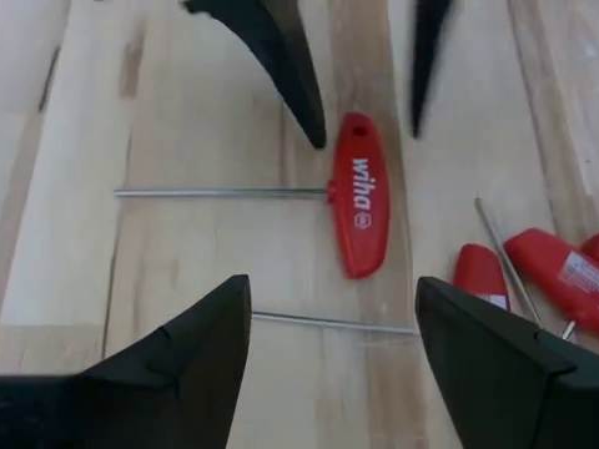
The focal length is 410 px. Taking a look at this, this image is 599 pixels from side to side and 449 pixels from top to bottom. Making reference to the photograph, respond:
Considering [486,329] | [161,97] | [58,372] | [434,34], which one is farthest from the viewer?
[161,97]

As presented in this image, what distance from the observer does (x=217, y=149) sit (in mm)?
197

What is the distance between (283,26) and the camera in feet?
0.50

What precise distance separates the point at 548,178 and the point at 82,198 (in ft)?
0.73

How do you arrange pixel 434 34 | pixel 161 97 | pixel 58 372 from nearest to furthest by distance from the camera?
1. pixel 434 34
2. pixel 58 372
3. pixel 161 97

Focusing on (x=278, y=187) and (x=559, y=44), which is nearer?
(x=278, y=187)

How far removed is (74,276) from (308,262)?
0.338 ft

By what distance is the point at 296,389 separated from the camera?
162 mm

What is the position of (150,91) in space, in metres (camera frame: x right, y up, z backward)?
(-0.077, 0.068, -0.207)

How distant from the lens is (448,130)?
8.01 inches

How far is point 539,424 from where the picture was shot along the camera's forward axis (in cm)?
6.0

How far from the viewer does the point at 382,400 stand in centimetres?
16.1

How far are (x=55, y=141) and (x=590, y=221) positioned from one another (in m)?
0.26

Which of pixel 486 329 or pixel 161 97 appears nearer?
pixel 486 329

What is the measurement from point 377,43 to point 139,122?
0.439 ft

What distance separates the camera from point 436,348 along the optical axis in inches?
3.65

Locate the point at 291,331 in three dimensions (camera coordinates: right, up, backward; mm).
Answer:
(-3, -45, -169)

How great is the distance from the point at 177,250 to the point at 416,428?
0.407 ft

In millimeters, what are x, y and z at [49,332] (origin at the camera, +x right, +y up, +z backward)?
(-105, -45, -167)

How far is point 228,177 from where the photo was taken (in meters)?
0.19

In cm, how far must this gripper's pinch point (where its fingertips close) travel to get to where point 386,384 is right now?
7.6

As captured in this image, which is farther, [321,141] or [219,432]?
[321,141]

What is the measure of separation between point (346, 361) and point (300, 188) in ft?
0.26

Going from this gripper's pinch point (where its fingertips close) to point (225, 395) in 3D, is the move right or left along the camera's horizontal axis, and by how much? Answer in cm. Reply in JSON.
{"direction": "left", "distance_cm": 2.5}

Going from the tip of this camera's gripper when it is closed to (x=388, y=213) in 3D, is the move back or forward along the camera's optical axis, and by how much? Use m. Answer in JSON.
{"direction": "forward", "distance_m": 0.065}

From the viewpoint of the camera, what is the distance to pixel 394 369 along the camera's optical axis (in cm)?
16.5

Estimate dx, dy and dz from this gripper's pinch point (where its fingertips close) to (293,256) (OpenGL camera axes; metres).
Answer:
(-0.013, 0.005, -0.071)
